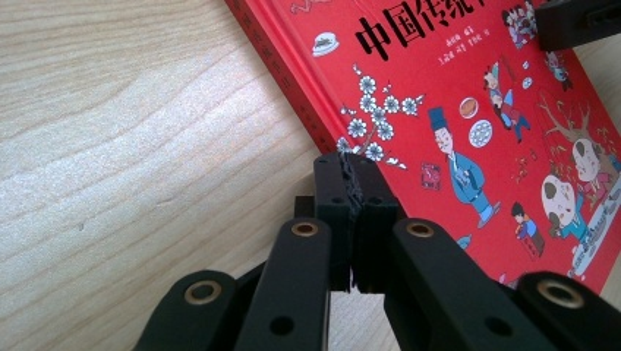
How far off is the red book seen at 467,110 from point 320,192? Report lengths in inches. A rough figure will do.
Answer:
~3 inches
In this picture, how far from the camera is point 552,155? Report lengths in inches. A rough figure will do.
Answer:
~6 inches
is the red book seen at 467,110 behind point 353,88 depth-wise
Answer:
yes
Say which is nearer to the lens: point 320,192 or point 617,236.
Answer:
point 320,192
